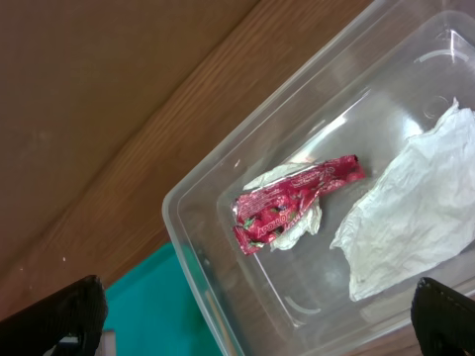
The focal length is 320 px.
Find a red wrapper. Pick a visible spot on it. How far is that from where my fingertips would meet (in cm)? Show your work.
Where the fingertips would meet: pixel (256, 294), depth ≈ 9.5 cm
Red wrapper: pixel (270, 208), depth ≈ 31.7 cm
Ahead = object depth - fingertip depth = 31.7 - 9.5 = 22.2 cm
Right of the fingertips ≈ 1.3 cm
Down from the fingertips ≈ -0.4 cm
Straight-line distance = √(ahead² + right² + down²) = √(22.2² + 1.3² + (-0.4)²) = 22.2 cm
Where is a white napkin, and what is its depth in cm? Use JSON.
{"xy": [461, 169], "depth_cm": 26.3}
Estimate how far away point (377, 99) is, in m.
0.315
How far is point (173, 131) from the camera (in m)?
0.466
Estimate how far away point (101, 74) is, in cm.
38.7
